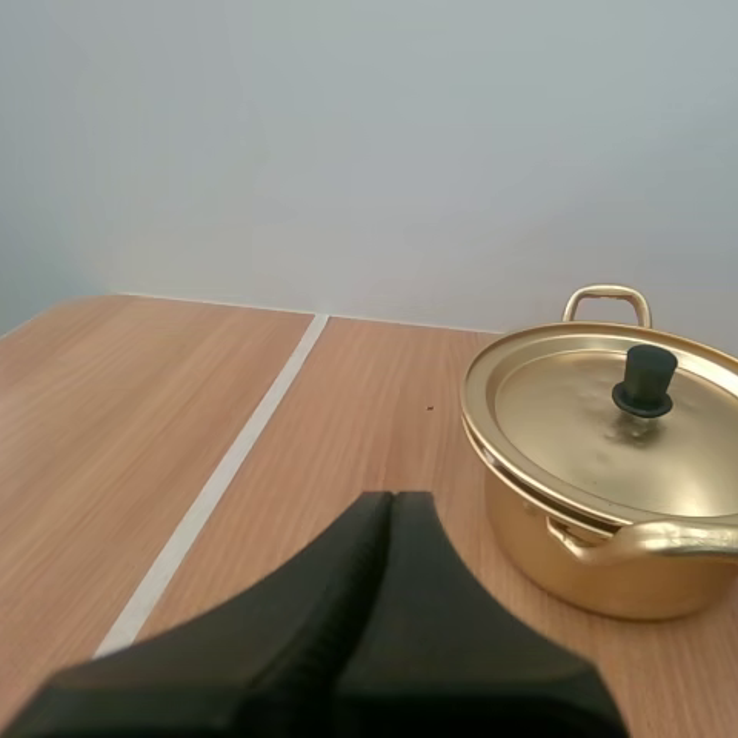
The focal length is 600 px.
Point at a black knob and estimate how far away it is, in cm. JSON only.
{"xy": [641, 395], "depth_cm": 27.1}
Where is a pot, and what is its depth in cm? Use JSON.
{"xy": [655, 468], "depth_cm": 24.7}
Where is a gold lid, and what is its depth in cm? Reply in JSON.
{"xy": [737, 454], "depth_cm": 26.0}
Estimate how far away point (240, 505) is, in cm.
30.9
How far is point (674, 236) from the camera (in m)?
0.44
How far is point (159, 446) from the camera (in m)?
0.34
